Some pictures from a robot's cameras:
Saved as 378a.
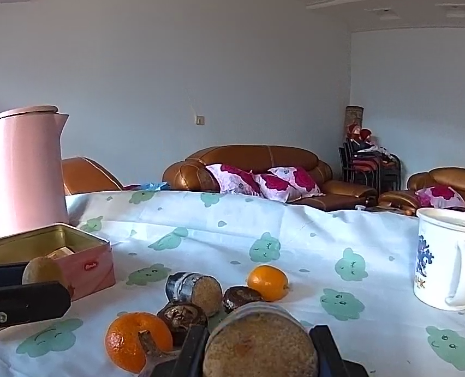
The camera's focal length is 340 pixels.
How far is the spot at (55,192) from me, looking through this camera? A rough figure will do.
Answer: 0.5 m.
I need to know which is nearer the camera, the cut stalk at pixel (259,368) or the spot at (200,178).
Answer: The cut stalk at pixel (259,368).
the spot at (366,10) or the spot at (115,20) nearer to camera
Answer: The spot at (115,20).
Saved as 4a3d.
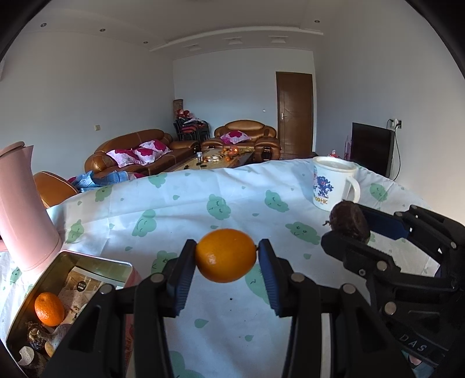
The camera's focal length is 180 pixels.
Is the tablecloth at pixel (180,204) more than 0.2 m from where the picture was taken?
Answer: Yes.
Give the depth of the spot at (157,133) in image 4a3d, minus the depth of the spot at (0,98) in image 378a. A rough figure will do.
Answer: 1.1 m.
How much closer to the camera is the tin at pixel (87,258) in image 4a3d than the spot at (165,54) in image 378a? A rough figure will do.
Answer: 2.7 m.
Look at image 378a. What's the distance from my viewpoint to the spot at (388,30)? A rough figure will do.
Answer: 4.1 m.
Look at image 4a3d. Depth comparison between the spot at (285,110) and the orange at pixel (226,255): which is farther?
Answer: The spot at (285,110).
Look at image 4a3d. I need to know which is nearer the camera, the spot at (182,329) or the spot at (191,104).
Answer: The spot at (182,329).
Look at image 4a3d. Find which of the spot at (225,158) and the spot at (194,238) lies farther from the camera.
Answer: The spot at (225,158).
